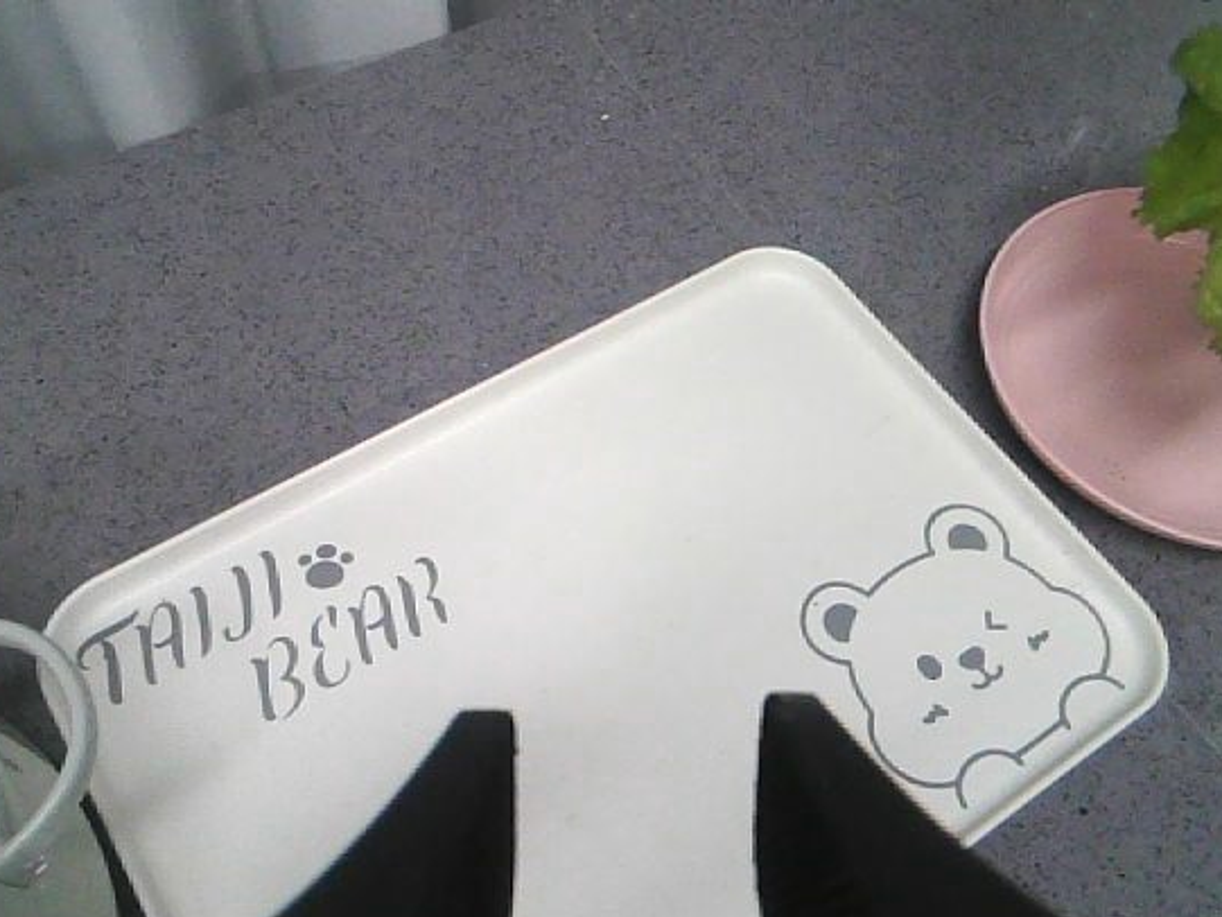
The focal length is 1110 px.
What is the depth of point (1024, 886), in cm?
40.3
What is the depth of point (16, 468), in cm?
45.8
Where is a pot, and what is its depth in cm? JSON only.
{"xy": [25, 915], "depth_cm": 29.1}
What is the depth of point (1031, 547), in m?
0.464
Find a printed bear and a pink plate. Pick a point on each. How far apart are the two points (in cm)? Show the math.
Printed bear: pixel (963, 649), depth ≈ 44.1 cm
Pink plate: pixel (1144, 418), depth ≈ 49.9 cm
Difference across the image ≈ 13.6 cm
Depth difference = 49.9 − 44.1 = 5.8 cm
Straight-line distance = √(difference across the image² + depth difference²) = √(13.6² + 5.8²) = 14.8 cm
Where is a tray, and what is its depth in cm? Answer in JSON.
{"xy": [717, 502], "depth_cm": 46.5}
